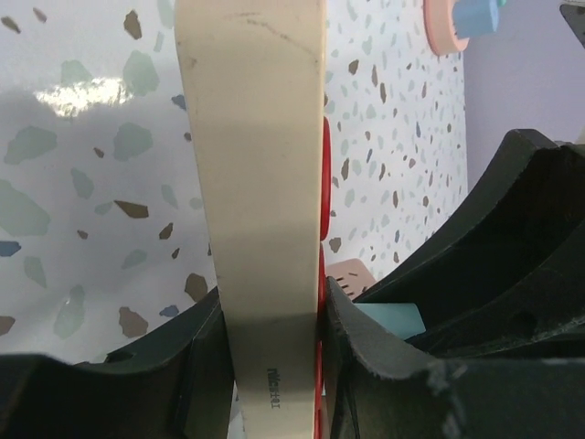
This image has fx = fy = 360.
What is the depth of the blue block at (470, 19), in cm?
40.0
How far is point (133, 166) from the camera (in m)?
0.18
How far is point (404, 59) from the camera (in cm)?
40.3
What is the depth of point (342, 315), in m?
0.10
